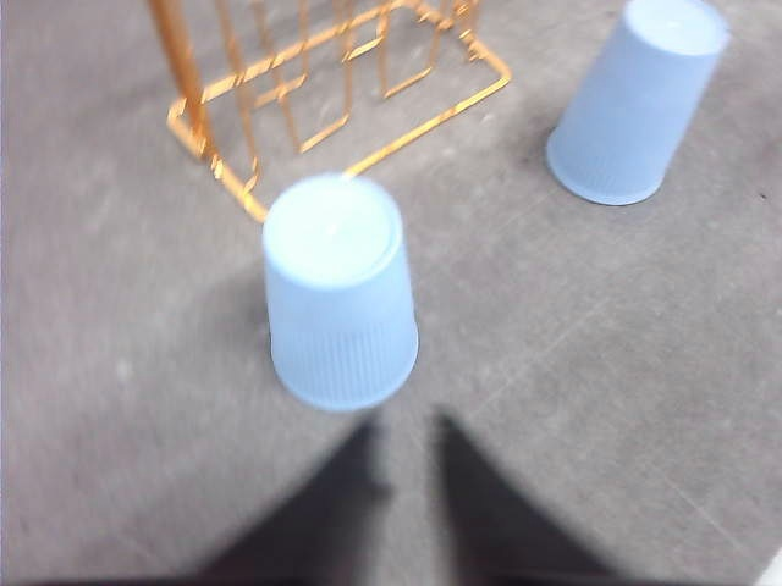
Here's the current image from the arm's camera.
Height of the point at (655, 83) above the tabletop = 4 inches.
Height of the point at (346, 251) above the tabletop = 4 inches.
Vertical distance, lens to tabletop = 12 inches.
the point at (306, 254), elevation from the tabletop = 4 inches.
